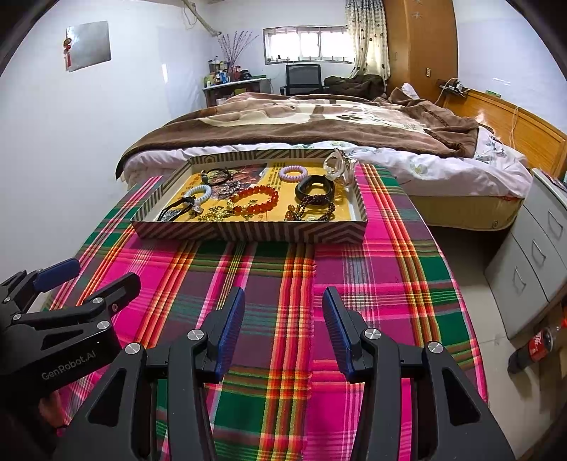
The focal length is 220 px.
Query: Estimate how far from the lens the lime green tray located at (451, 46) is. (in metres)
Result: Not in view.
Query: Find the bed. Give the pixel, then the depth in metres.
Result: (319, 124), 0.834 metres
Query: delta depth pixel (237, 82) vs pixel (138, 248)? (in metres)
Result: 1.761
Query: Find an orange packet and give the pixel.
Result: No orange packet in view.
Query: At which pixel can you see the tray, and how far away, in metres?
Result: (248, 231), 0.250 metres
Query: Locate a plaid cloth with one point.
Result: (372, 284)
